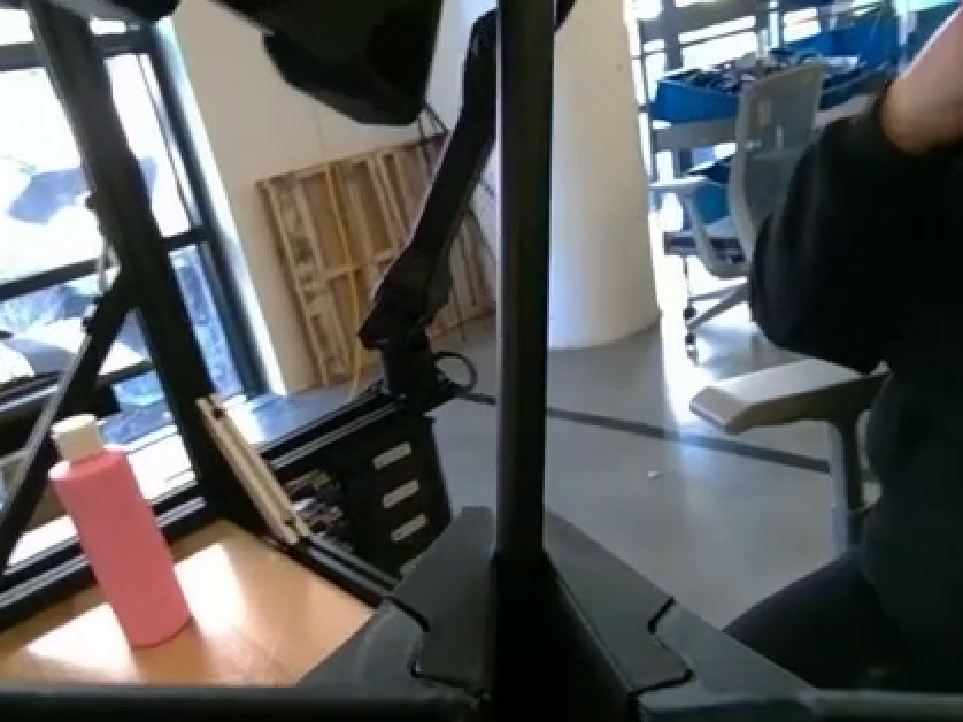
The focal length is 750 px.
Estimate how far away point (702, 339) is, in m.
3.313
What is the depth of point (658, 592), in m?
0.077
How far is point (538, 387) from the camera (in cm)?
8.5
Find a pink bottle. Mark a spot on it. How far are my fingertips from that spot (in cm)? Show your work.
Where the fingertips would meet: at (501, 540), depth ≈ 11.0 cm
Pink bottle: at (95, 484), depth ≈ 47.6 cm
Forward = object depth − fingertip depth = 47.6 − 11.0 = 36.6 cm
Right of the fingertips ≈ -22.6 cm
Down from the fingertips ≈ 2.8 cm
Total distance = √(forward² + right² + down²) = √(36.6² + (-22.6)² + 2.8²) = 43.1 cm
